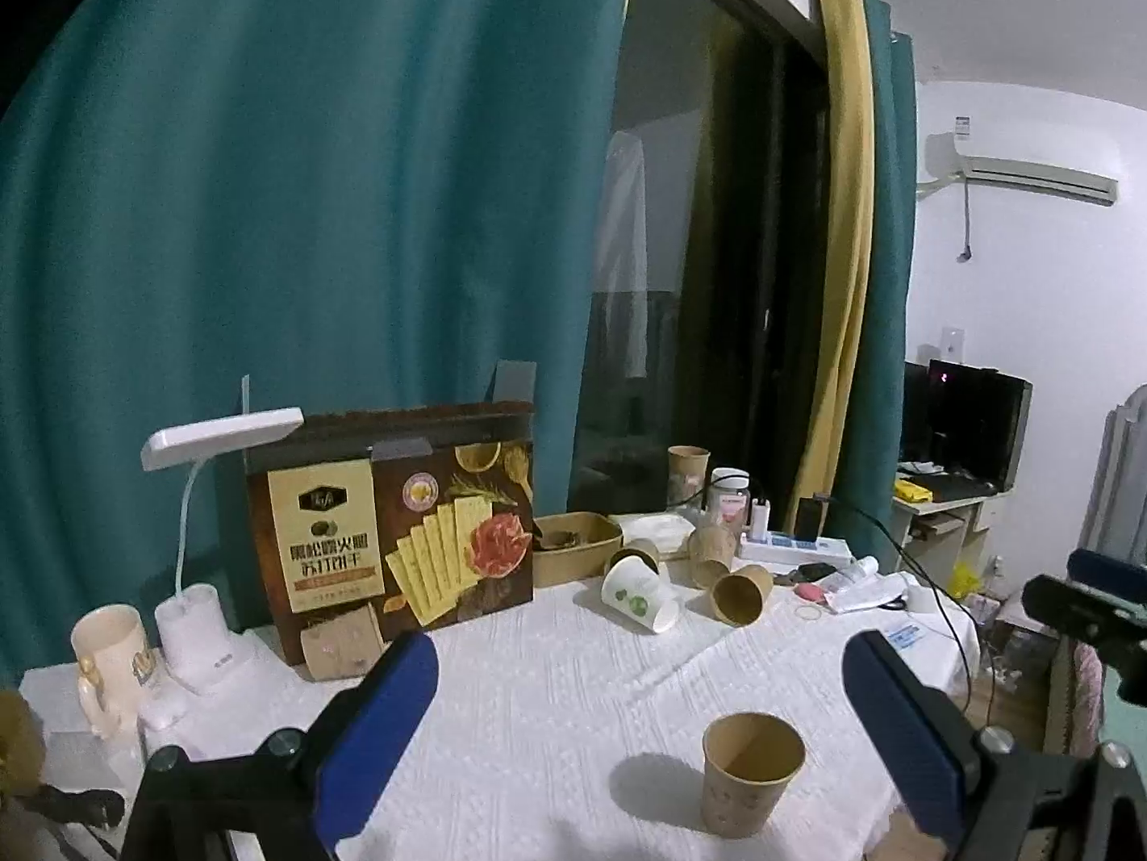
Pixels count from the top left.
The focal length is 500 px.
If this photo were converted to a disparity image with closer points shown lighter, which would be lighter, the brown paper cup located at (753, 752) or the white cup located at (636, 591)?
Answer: The brown paper cup
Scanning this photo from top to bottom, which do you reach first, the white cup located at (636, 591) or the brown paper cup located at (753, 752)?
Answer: The white cup
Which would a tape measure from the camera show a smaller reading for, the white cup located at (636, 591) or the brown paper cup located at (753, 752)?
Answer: The brown paper cup
